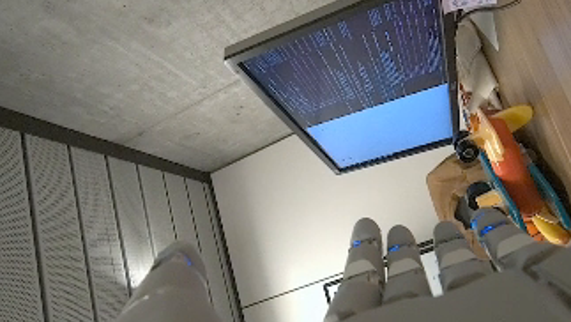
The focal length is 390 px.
### Between the surface at (190, 89) and the surface at (221, 145), how far is it? Tell me briefly.
About 0.62 m.

### Camera distance of the surface at (204, 216)? Answer in a sentence.
It's about 2.46 m away.

### Find the real distance, not the image one, between the surface at (204, 216) and the surface at (177, 108). Tell me briefly.
About 0.78 m.

### What is the distance between the camera and the surface at (190, 89)? Tell me briefly.
Approximately 1.79 m.

